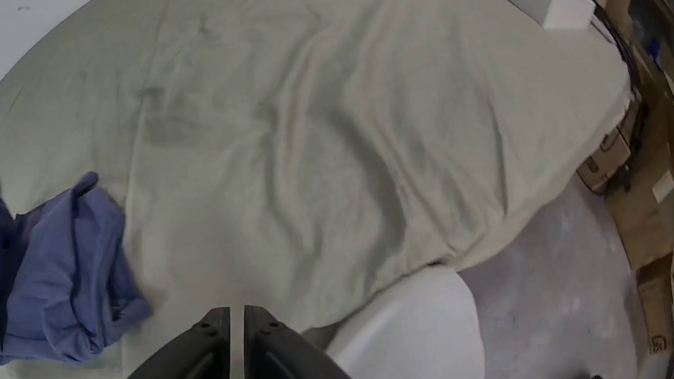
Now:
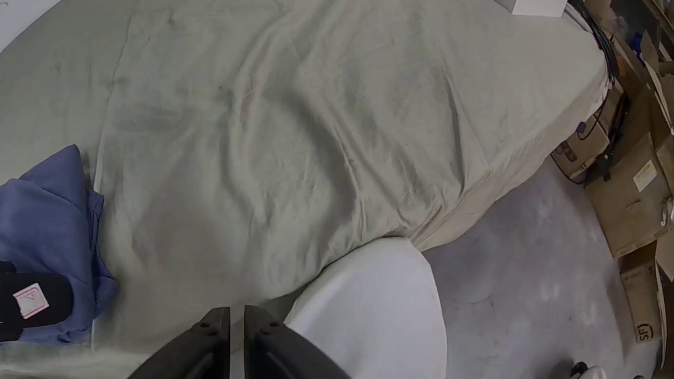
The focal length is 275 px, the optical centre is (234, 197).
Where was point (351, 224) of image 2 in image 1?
[401, 253]
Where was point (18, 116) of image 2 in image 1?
[42, 123]
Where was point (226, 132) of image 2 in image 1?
[270, 152]
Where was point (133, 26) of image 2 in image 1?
[163, 35]
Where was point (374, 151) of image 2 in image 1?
[423, 177]
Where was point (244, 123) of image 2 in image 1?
[289, 143]
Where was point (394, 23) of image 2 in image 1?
[434, 38]
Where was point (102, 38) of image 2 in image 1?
[130, 46]
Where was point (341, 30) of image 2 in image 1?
[382, 46]
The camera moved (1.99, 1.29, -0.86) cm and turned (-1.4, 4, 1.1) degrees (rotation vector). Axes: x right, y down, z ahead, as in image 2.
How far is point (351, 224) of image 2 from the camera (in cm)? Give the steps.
Same point in image 1: (401, 253)
Lens distortion: too large to triangulate
Depth by eye: about 17.4 cm
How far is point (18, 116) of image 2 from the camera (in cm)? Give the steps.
Same point in image 1: (42, 123)
Lens distortion: too large to triangulate
Depth by eye: about 38.9 cm
